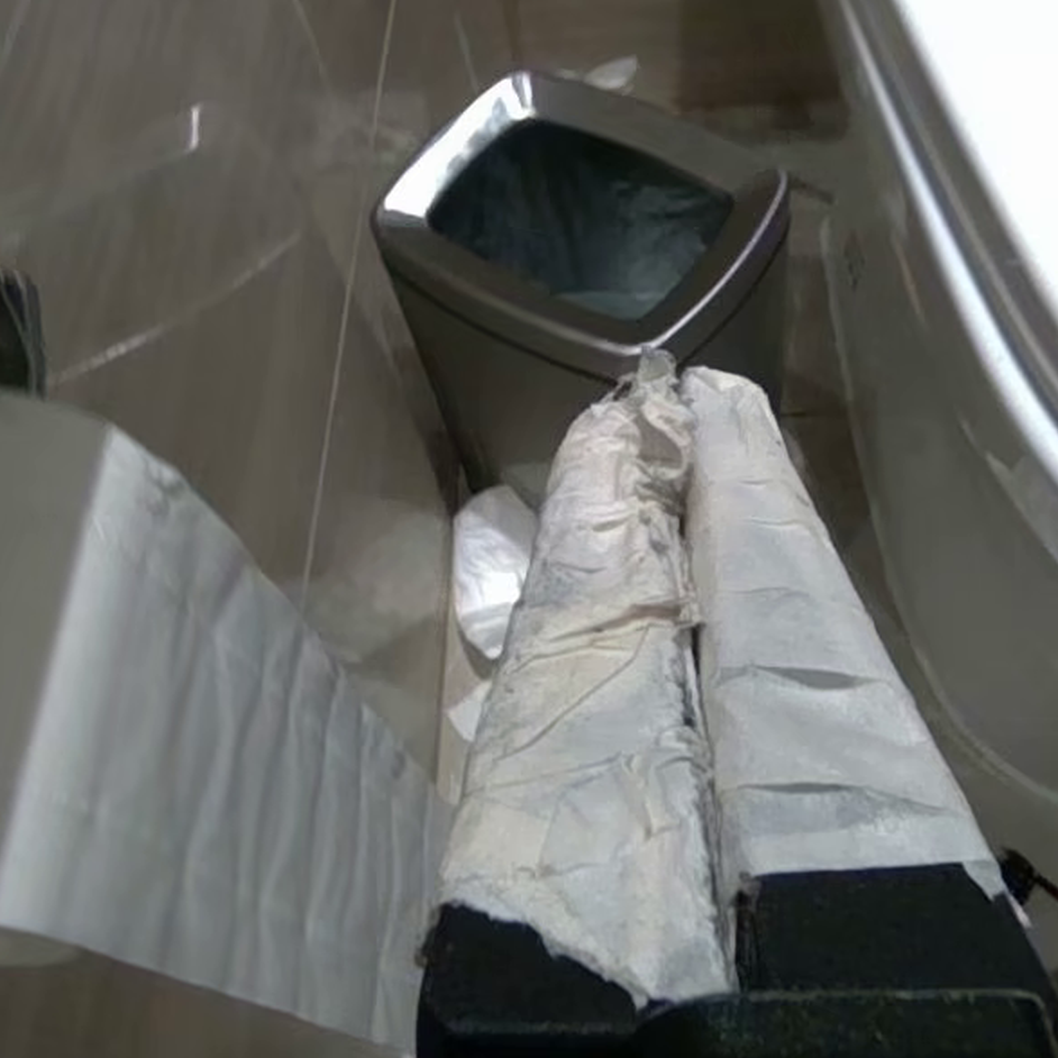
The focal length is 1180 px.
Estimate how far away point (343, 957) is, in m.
0.344
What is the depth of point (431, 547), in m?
0.853
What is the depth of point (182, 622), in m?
0.263
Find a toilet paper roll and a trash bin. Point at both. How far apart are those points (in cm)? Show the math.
Toilet paper roll: pixel (82, 766), depth ≈ 22.1 cm
Trash bin: pixel (577, 222), depth ≈ 79.1 cm
Gap in the image plane ≈ 25.4 cm
Depth gap = 79.1 - 22.1 = 57.0 cm
Distance = √(gap in the image plane² + depth gap²) = √(25.4² + 57.0²) = 62.4 cm
